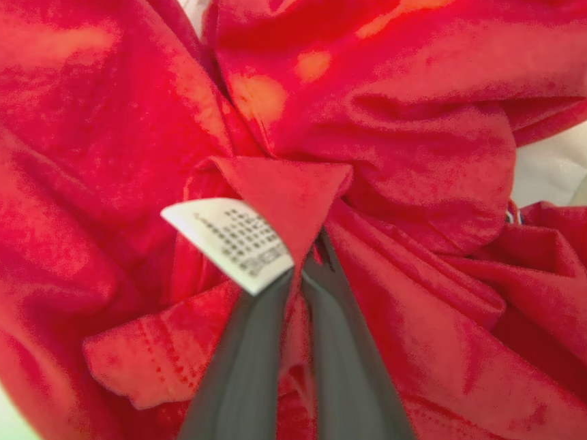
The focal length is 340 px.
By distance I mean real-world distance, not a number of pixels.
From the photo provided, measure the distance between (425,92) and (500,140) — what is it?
42 mm

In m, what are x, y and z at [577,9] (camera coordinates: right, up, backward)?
(0.111, 0.082, -0.122)

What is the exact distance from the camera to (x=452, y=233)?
0.444ft

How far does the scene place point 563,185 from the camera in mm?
164

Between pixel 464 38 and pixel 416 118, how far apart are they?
0.110 ft

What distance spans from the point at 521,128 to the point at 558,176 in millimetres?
38

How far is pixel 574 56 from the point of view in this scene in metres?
0.119

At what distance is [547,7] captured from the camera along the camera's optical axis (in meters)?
0.124

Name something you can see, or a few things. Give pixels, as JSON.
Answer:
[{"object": "white label", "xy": [232, 242]}]

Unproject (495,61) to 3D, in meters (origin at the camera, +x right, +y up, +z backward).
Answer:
(0.076, 0.060, -0.121)

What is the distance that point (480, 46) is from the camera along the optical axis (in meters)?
0.121

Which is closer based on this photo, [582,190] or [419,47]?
[419,47]

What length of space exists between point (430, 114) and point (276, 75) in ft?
0.203

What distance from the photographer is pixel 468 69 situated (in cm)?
12.1

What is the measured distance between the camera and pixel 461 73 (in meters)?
0.120

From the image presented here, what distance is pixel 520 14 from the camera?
123mm

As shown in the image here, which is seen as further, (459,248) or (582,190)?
(582,190)
